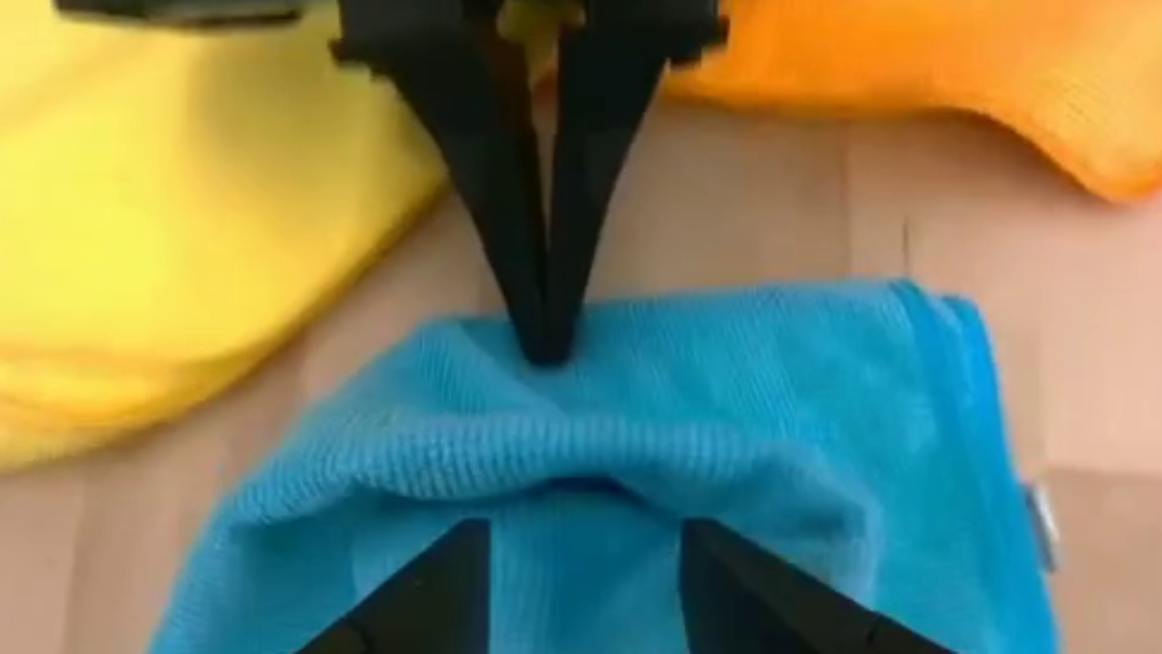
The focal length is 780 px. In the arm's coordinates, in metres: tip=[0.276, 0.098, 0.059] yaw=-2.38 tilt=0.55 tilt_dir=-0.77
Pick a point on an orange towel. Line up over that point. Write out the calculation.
Orange towel: pixel (1084, 60)
Where the gripper would land: (583, 554)
Gap right in the picture ≈ 0.121 m
Gap up in the picture ≈ 0.115 m
Picture right, in the arm's axes = (cos(yaw), sin(yaw)) = (cos(-2.38), sin(-2.38)) = (-0.724, -0.690)
Picture up, in the arm's axes = (-sin(yaw), cos(yaw)) = (0.690, -0.724)
Move = gap right · picture right + gap up · picture up = 0.121 · (-0.724, -0.690) + 0.115 · (0.690, -0.724) = (-0.008, -0.167) m
Goal = tip + move = (0.276, 0.098) + (-0.008, -0.167) = (0.268, -0.069) m
Distance to move = √((-0.008)² + (-0.167)²) = 0.167 m
Already lined up (within 0.02 m)? 0.167 ≥ 0.02, so no
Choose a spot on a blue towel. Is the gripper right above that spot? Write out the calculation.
Blue towel: pixel (781, 411)
Where the gripper would land: (583, 554)
Gap right in the picture ≈ 0.046 m
Gap up in the picture ≈ 0.032 m
Picture right, in the arm's axes = (cos(yaw), sin(yaw)) = (cos(-2.38), sin(-2.38)) = (-0.724, -0.690)
Picture up, in the arm's axes = (-sin(yaw), cos(yaw)) = (0.690, -0.724)
Move = gap right · picture right + gap up · picture up = 0.046 · (-0.724, -0.690) + 0.032 · (0.690, -0.724) = (-0.011, -0.055) m
Goal = tip + move = (0.276, 0.098) + (-0.011, -0.055) = (0.265, 0.043) m
Distance to move = √((-0.011)² + (-0.055)²) = 0.056 m
Lined up (within 0.02 m)? 0.056 ≥ 0.02, so no
